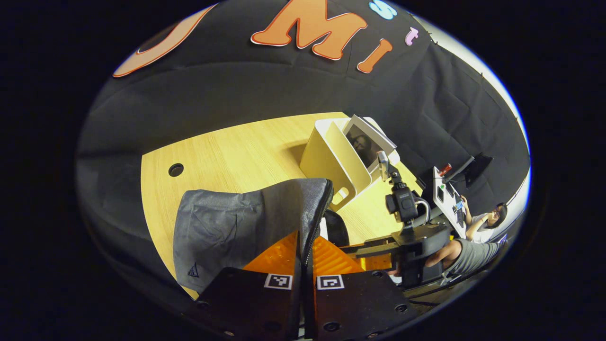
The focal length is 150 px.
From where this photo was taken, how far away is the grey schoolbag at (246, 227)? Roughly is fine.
about 32 cm
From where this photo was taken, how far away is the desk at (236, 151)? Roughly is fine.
about 49 cm
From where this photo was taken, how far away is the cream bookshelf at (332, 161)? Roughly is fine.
about 39 cm
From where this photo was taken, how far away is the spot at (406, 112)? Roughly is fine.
about 90 cm
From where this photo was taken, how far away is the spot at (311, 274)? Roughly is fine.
about 7 cm
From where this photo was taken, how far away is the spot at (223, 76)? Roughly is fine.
about 31 cm
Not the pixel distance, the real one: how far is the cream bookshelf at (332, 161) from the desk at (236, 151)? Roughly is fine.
about 33 cm
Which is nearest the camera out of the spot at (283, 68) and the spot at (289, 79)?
the spot at (283, 68)
